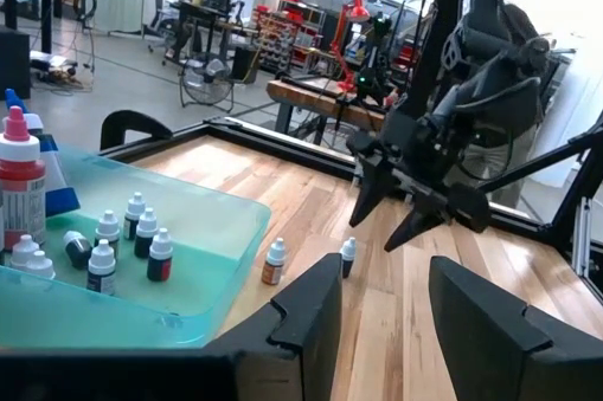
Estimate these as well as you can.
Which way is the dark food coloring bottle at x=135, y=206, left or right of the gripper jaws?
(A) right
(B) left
B
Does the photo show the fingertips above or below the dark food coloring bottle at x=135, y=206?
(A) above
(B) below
B
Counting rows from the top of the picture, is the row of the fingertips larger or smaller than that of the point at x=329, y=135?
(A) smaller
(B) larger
B
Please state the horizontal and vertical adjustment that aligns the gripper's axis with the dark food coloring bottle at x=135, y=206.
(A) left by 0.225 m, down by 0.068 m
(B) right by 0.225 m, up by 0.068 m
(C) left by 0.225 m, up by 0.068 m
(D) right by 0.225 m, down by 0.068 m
A
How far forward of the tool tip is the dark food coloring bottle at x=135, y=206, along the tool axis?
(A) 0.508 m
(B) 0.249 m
B
